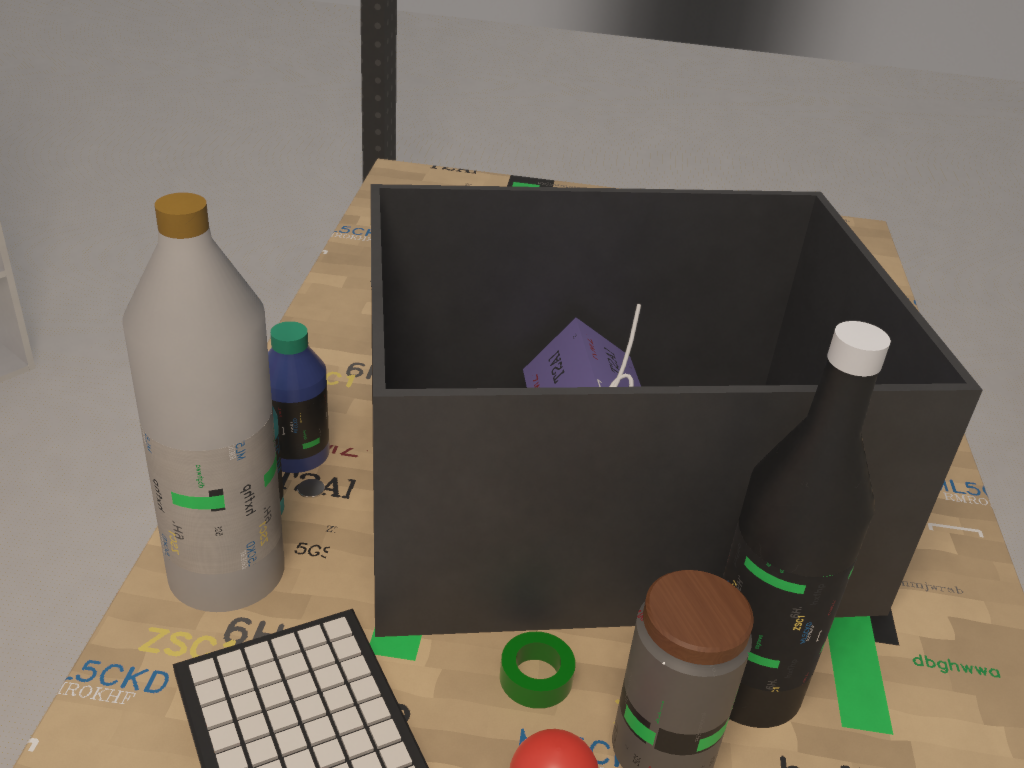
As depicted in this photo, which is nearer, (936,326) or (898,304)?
(898,304)

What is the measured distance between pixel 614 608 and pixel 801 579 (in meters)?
0.177

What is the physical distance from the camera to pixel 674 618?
0.603 m

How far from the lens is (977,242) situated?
11.180 ft

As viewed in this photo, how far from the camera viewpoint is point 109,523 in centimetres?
207.2

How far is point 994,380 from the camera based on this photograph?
273.7 centimetres

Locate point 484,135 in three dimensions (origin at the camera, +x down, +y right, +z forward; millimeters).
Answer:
(-928, -103, 3840)

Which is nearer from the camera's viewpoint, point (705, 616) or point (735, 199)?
point (705, 616)

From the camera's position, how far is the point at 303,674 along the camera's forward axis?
0.706 meters

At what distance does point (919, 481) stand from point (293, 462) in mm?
503

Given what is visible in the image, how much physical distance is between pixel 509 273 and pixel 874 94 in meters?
4.126

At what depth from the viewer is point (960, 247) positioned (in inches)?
132.61

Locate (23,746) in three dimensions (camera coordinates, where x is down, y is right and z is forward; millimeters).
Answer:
(584, -786, 1655)

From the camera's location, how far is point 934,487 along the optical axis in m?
0.730

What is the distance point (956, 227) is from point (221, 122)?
103.17 inches

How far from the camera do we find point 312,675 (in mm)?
706

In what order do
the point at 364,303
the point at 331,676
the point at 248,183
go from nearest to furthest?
the point at 331,676 → the point at 364,303 → the point at 248,183
